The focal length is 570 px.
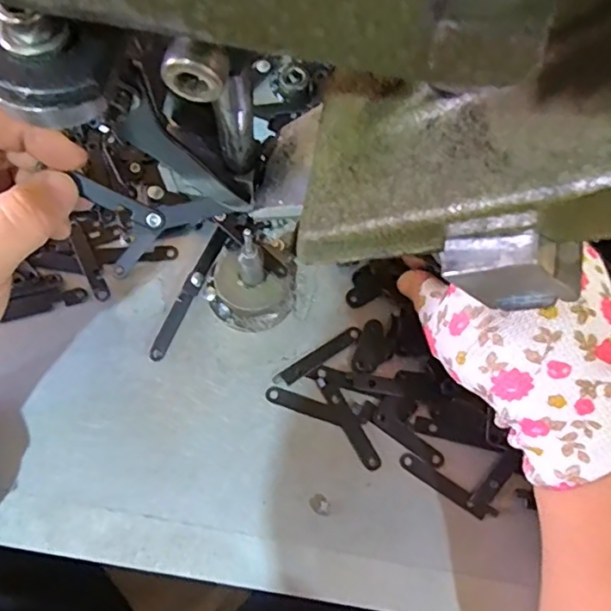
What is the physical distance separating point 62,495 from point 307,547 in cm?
12.5

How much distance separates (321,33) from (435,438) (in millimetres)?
258

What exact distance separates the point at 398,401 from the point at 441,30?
24.9 cm

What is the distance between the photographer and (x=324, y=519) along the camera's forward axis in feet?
0.941

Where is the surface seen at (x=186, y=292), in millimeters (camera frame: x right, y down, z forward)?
(-65, -7, 309)

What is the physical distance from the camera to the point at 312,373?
0.995ft

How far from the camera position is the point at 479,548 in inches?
11.26

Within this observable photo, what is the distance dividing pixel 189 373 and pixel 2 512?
0.367 ft

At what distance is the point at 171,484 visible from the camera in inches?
11.32

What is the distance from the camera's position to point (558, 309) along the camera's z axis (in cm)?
22.1

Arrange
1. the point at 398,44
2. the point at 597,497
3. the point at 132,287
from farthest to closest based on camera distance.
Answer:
the point at 132,287
the point at 597,497
the point at 398,44

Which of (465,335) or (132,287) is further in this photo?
(132,287)

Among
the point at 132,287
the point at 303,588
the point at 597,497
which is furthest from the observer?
the point at 132,287

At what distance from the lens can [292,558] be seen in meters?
0.281

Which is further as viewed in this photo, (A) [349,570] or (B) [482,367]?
(A) [349,570]

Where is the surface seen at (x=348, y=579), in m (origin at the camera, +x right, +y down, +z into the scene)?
(0.022, 0.136, 0.282)

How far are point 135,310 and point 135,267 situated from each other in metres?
0.025

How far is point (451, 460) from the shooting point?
0.297 meters

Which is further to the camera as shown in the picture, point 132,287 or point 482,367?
point 132,287

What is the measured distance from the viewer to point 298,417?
298mm

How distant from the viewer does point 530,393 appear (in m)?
0.219

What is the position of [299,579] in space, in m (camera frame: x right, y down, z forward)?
(-0.003, 0.135, 0.280)

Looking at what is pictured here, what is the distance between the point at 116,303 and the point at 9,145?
0.364 ft
